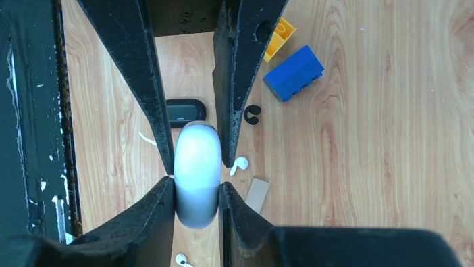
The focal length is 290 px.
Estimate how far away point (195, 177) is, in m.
0.130
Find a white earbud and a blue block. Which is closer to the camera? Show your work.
White earbud: at (242, 162), depth ~ 40.0 cm
Blue block: at (296, 74), depth ~ 36.3 cm
Comparison: 36.3 < 40.0
Closer: blue block
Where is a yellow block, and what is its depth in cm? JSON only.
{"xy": [285, 30], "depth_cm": 35.9}
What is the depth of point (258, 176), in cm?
40.9
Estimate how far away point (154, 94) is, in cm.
12.4
